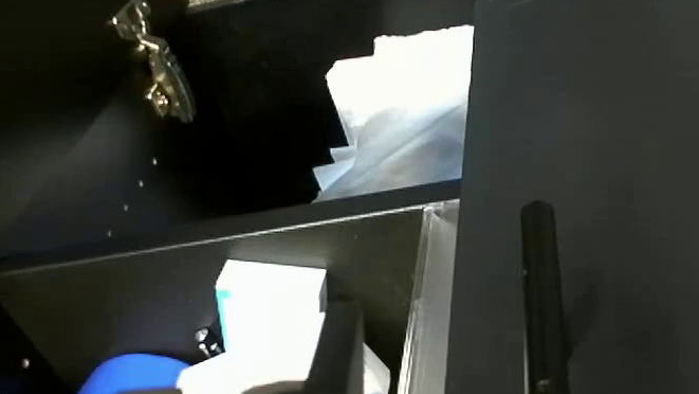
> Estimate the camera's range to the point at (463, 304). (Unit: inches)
11.1 in
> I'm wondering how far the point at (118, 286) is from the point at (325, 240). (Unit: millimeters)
129 mm
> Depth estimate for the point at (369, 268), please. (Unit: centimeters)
41.8 cm
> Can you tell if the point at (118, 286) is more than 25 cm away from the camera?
yep
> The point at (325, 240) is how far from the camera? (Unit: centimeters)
41.2 cm
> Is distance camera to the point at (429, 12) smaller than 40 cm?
nope
